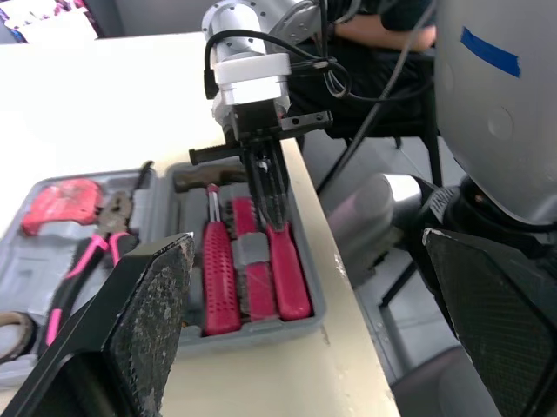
Leave the leftmost of the two items and take the other. Which one gets taken, the screwdriver near (221, 299) or the tape roll near (22, 345)?
the screwdriver

Which is horizontally closer to the left edge of the image, the pliers near (113, 236) or the tape roll near (22, 345)?
the tape roll

If you guide a person sharing the camera's view toward the pliers near (113, 236) by clock directions, with 12 straight ahead, is it closer to 3 o'clock or 9 o'clock?
9 o'clock

